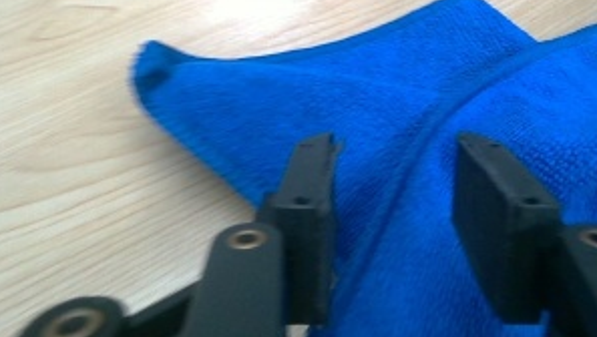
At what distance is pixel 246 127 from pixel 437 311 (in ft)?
0.214

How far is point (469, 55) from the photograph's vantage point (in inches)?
6.33

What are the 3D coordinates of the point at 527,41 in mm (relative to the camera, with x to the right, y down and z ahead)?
(89, -50, 158)

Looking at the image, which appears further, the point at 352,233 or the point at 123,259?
the point at 123,259

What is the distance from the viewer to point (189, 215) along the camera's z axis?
0.139 m

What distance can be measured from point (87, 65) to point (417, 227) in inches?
5.29

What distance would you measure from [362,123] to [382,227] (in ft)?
0.115

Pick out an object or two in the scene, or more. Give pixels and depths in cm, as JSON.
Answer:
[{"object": "cloth", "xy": [575, 105], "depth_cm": 12.9}]

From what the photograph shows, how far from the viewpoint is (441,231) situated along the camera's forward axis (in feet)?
0.317

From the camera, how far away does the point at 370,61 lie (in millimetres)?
162

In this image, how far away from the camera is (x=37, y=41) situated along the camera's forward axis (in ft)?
0.562

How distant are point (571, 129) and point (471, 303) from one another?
0.052 meters

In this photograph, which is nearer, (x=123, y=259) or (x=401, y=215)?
(x=401, y=215)

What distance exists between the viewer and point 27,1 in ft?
0.594

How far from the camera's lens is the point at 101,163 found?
0.147 metres

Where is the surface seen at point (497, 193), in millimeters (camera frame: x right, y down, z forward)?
(35, 4, 74)

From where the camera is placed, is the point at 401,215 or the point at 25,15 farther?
the point at 25,15

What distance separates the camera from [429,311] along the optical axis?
8.9 cm
